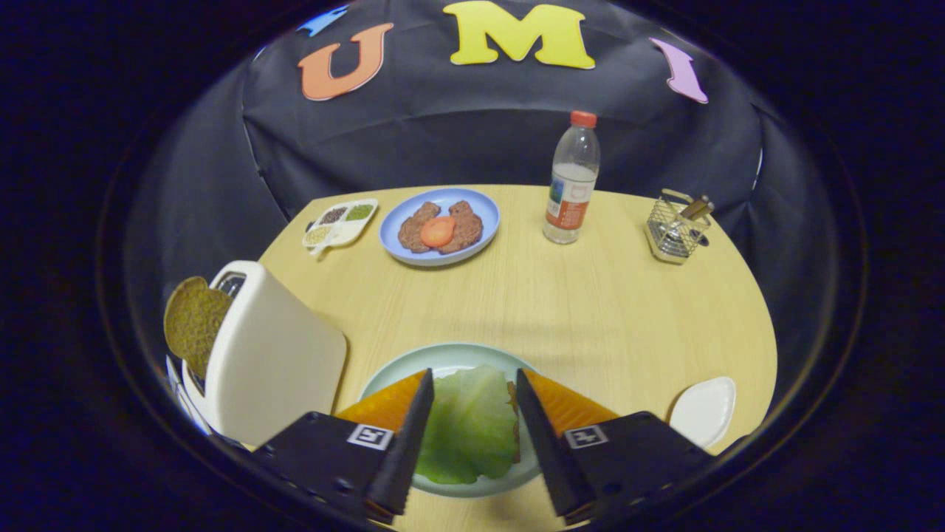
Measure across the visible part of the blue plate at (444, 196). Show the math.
Physical size ≈ 20.7 cm
Edge pixels: (380, 239), (500, 215)
Size in the image = √((500 - 380)² + (239 - 215)²) = 122 px
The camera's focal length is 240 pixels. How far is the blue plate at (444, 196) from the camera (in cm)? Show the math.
Depth = focal length · physical size / size in the image = 240 · 20.7 / 122 = 40.7 cm
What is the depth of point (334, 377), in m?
0.201
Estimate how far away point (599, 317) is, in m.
0.270
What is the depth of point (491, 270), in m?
0.338
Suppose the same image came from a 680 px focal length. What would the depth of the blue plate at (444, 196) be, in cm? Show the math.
Depth = focal length · physical size / size in the image = 680 · 20.7 / 122 = 115.4 cm
